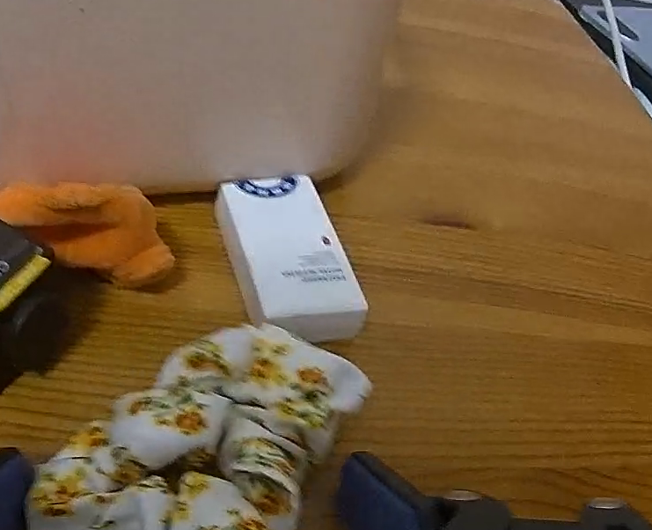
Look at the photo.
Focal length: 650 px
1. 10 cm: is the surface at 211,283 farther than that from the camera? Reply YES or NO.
YES
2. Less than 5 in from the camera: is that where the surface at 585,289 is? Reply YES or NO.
NO
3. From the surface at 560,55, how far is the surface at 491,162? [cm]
~16 cm
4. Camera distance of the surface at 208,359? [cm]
16 cm from the camera.
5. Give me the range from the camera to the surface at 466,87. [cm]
Looks like 33 cm.
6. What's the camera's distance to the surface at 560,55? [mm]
Somewhere near 385 mm.
